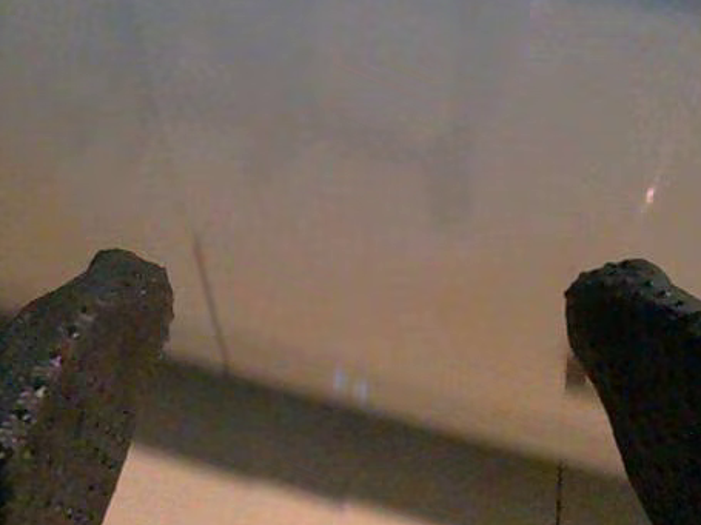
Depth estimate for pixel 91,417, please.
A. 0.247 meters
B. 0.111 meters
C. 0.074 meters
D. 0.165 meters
C.

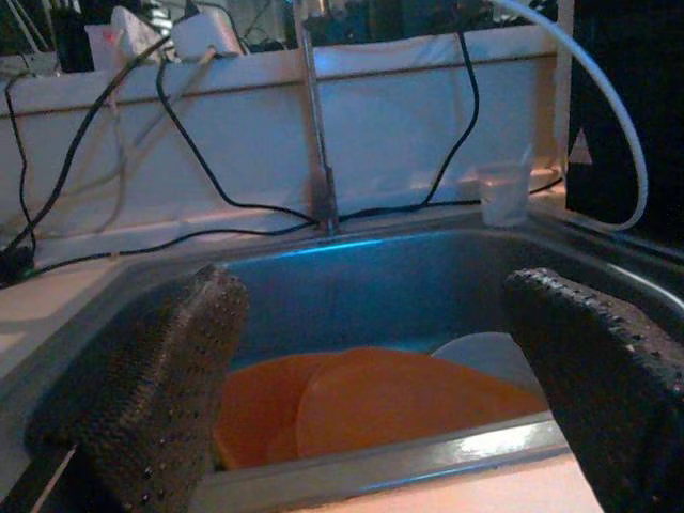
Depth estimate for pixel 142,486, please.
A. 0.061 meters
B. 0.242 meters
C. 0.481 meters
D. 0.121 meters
A.

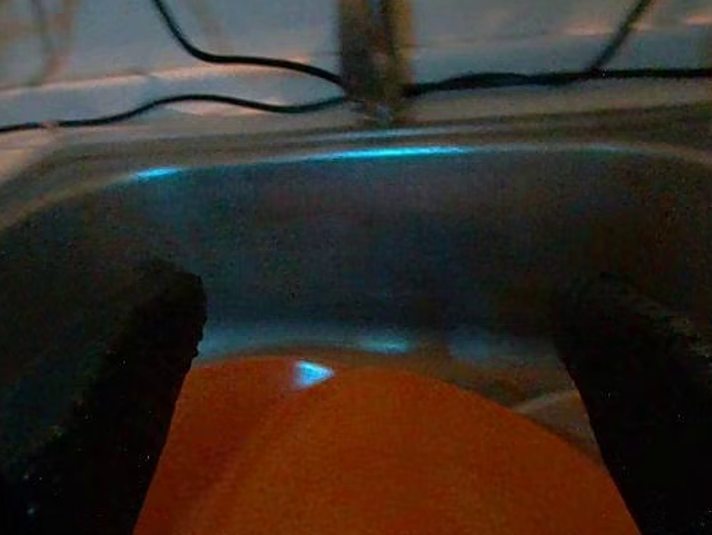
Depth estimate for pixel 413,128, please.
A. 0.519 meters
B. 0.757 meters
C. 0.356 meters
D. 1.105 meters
C.

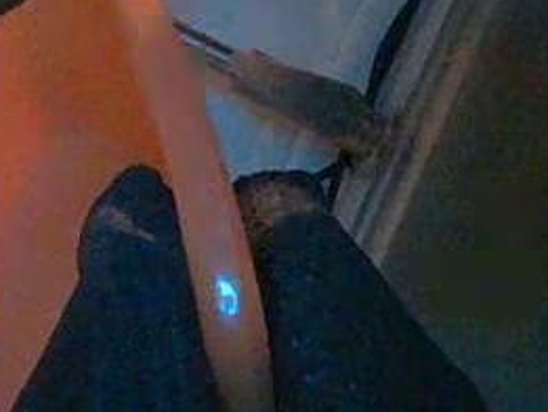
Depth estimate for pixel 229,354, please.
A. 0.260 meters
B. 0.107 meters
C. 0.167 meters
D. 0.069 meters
D.

